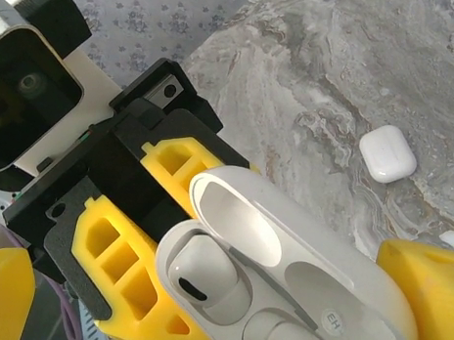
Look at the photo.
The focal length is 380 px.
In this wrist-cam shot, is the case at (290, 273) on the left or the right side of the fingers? right
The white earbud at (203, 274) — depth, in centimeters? 8.6
